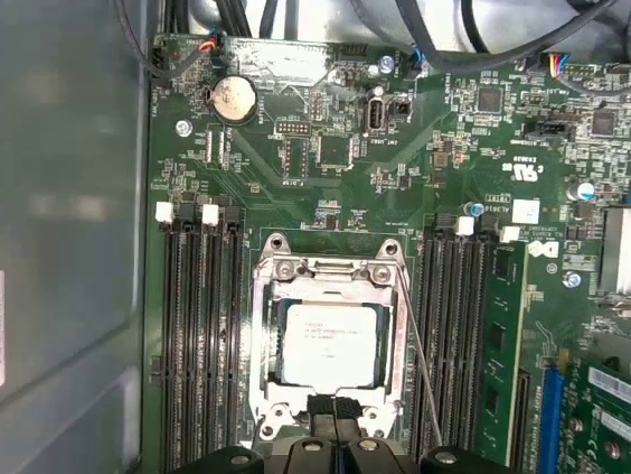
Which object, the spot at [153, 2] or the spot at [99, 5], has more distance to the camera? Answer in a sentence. The spot at [153, 2] is further.
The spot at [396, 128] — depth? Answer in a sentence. I'd say 218 millimetres.
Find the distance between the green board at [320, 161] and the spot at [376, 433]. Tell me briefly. Approximately 140 millimetres.
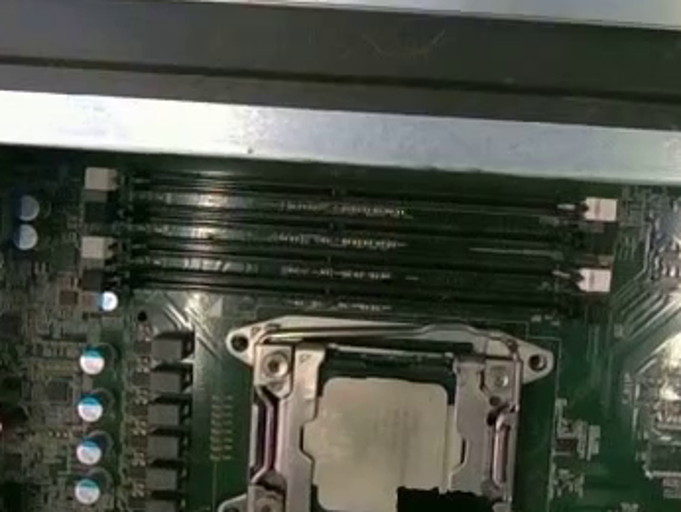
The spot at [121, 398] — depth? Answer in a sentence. I'd say 261 millimetres.
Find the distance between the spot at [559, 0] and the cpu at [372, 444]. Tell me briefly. Approximately 162 millimetres.
